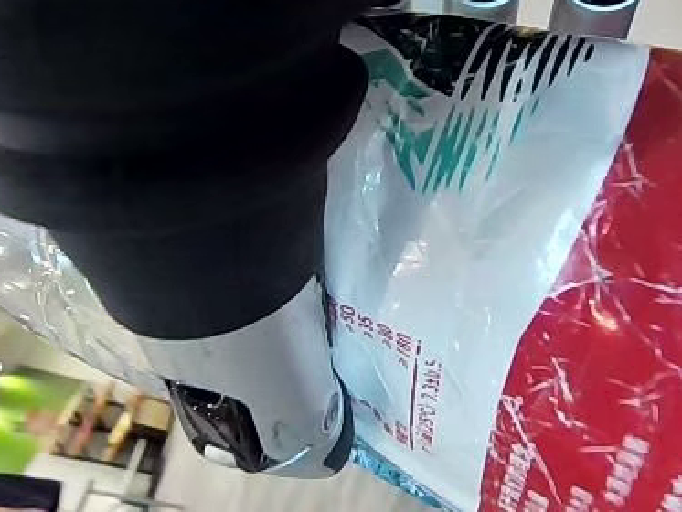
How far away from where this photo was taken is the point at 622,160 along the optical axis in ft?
0.239

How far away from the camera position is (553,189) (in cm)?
7.5

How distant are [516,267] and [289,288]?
0.031m

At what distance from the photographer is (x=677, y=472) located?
7.1 centimetres

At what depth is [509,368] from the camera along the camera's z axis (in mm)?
77

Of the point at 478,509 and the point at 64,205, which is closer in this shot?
the point at 64,205

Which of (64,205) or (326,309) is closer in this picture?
(64,205)

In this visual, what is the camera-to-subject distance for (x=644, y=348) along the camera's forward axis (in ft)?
0.233

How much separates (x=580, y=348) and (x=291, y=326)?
3.9 cm

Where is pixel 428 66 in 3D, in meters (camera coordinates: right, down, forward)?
(0.013, -0.029, 0.081)

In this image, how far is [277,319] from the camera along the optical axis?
0.075 meters

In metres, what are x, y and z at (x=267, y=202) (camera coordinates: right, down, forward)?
(-0.008, -0.006, 0.061)

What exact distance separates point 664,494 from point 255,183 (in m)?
0.066

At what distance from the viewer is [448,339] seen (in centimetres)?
8.0

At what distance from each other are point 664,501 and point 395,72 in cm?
7.0

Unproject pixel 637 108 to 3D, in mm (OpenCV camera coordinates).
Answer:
(42, -21, 73)

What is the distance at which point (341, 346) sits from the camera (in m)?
0.090

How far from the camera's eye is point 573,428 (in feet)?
0.249

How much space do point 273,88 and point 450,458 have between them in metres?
0.062

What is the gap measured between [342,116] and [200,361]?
3.8 centimetres

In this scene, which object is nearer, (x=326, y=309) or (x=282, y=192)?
(x=282, y=192)
